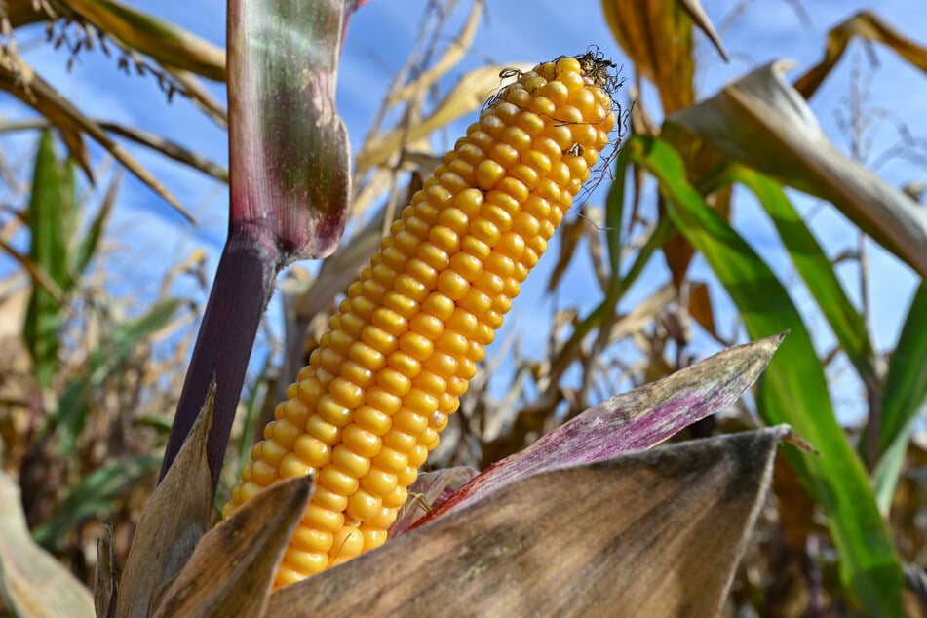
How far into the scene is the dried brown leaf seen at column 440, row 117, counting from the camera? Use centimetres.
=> 63.4 centimetres.
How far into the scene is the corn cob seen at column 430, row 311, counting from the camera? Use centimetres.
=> 30.8 centimetres.
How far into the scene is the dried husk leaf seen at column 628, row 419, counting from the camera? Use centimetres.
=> 30.7 centimetres.
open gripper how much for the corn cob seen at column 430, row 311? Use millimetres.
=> 39 millimetres.
